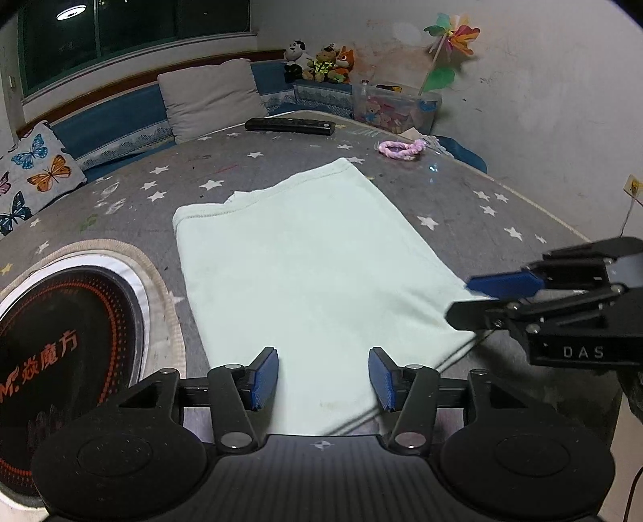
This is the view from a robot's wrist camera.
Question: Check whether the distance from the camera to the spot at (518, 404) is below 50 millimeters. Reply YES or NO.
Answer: NO.

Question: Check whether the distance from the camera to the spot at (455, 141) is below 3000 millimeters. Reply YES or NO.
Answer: YES.

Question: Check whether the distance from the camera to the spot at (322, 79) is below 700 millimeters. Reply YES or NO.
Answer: NO.

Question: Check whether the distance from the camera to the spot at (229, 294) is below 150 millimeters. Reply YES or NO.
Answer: NO.

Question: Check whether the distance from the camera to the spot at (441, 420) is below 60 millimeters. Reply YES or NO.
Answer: NO.

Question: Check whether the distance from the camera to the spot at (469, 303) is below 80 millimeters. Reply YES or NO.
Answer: NO.

